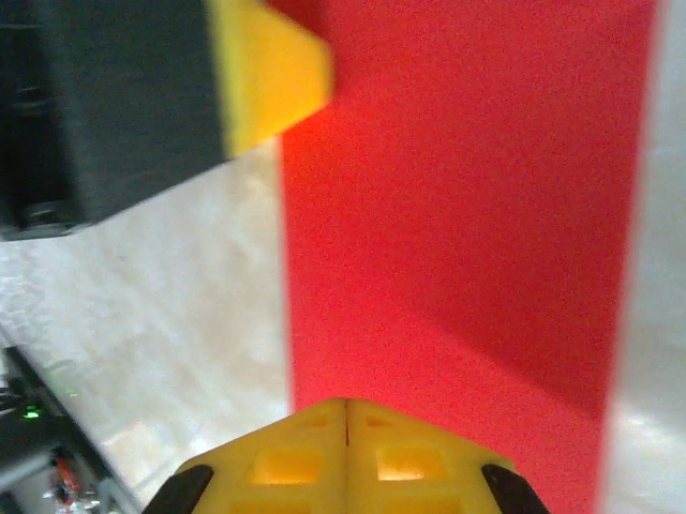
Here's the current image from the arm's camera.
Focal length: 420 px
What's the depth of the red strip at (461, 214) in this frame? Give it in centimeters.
11

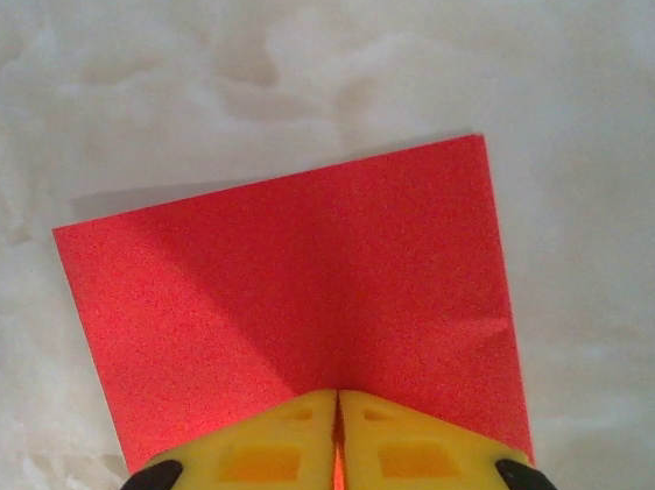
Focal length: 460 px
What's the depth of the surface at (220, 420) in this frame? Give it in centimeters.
11

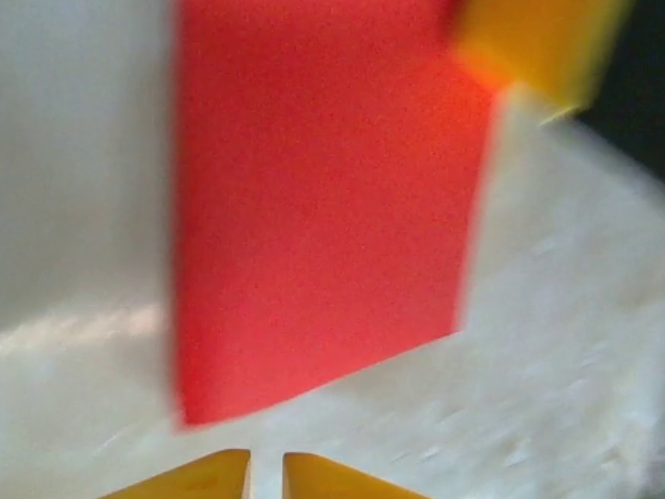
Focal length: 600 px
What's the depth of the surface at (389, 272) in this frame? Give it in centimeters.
16

